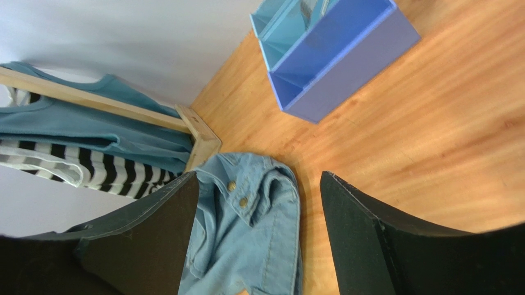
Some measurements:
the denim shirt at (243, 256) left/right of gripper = Left.
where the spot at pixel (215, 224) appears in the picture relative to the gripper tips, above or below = Below.
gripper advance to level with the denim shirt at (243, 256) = 2 inches.
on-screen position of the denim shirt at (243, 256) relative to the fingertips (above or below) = Below.
